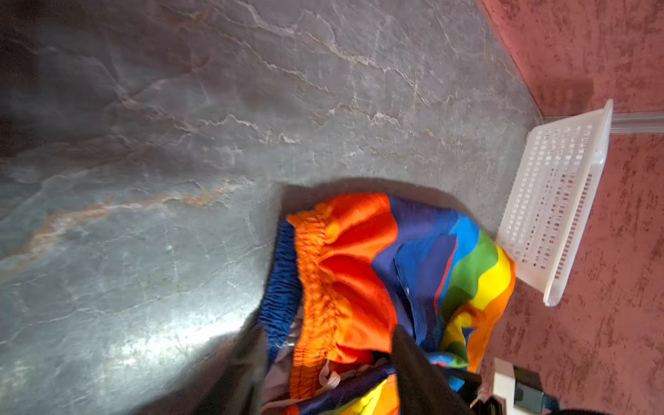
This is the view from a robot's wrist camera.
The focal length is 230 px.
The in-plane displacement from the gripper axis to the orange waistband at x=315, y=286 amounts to 1 cm left and 3 cm down.
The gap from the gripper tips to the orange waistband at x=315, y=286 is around 7 cm.
